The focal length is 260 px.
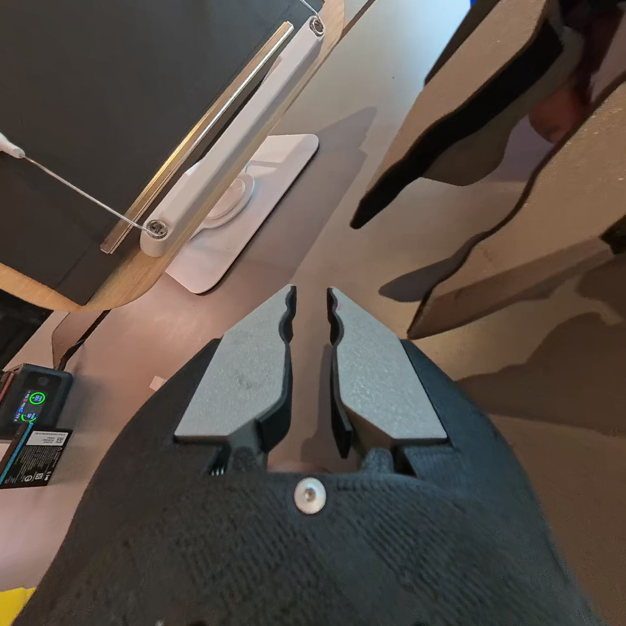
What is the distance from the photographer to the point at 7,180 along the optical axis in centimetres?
14.7

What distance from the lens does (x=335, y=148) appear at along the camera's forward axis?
0.907 ft

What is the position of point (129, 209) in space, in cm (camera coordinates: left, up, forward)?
(11.8, 6.6, 16.9)

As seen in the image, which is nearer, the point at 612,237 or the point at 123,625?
the point at 123,625

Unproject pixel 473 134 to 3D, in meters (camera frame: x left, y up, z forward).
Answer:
(-0.070, 0.078, 0.115)

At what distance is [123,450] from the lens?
0.200 ft

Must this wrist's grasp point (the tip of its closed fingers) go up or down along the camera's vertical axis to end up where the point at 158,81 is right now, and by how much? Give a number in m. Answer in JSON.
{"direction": "up", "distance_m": 0.135}

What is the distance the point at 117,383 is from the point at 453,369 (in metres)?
0.32

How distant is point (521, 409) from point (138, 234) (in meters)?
0.23

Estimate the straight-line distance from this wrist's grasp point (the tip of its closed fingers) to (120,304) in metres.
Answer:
0.13

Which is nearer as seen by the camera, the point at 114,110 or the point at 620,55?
the point at 620,55

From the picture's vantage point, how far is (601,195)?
0.07 m

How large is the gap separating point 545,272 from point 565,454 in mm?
84

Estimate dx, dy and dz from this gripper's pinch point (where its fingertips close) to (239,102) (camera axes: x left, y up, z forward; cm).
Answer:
(5.2, 13.5, 3.4)

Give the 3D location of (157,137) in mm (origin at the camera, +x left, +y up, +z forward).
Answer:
(102, 115, 172)

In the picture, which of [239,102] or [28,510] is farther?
[28,510]

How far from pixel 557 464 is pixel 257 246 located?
0.846 feet

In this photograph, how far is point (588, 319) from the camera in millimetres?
122

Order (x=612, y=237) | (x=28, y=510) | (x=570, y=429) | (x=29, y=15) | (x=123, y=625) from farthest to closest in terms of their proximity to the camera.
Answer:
(x=28, y=510), (x=29, y=15), (x=570, y=429), (x=612, y=237), (x=123, y=625)

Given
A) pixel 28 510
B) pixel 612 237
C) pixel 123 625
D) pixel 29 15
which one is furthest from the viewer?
pixel 28 510

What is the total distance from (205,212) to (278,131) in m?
0.24

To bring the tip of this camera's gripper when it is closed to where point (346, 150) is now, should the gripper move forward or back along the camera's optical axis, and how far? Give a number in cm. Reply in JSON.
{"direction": "forward", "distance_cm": 11.4}

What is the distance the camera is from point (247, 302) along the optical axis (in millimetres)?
236

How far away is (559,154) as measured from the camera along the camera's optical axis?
0.237 feet

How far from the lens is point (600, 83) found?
0.09 meters

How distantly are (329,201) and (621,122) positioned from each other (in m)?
0.20

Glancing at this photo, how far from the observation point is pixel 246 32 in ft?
0.62
